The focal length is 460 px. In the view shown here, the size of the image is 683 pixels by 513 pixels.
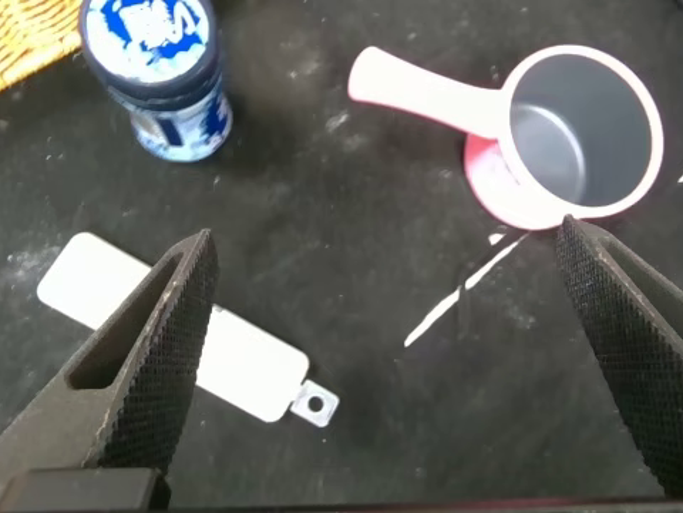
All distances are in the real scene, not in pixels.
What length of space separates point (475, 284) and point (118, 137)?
0.674ft

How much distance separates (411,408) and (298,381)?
0.211ft

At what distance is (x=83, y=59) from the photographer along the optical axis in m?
0.237

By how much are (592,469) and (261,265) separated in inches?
8.50

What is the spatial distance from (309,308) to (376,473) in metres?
0.090

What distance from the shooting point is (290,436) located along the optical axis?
229 millimetres

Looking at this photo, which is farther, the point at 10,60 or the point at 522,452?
the point at 522,452

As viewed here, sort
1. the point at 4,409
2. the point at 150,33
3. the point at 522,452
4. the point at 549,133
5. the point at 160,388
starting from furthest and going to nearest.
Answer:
the point at 549,133
the point at 522,452
the point at 4,409
the point at 150,33
the point at 160,388

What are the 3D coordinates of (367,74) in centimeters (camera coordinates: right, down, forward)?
(1.1, -7.7, 19.5)

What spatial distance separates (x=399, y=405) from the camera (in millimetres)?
240

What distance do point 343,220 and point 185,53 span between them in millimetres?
115

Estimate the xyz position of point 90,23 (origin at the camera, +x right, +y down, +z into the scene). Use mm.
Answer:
(-88, -81, 161)

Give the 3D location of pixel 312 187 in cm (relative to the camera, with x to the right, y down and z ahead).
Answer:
(-1.6, -3.7, 25.0)

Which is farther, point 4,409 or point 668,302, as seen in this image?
point 4,409

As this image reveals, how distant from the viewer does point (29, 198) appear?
0.735 feet

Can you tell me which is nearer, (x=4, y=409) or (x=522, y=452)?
(x=4, y=409)

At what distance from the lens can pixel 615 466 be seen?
0.256 metres

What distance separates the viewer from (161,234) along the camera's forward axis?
0.762ft

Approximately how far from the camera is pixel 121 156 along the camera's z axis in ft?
0.769

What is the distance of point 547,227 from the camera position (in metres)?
0.263

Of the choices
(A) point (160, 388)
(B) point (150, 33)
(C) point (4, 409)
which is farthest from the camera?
(C) point (4, 409)

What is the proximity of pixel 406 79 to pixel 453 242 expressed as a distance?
98 mm

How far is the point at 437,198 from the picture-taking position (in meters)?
0.262
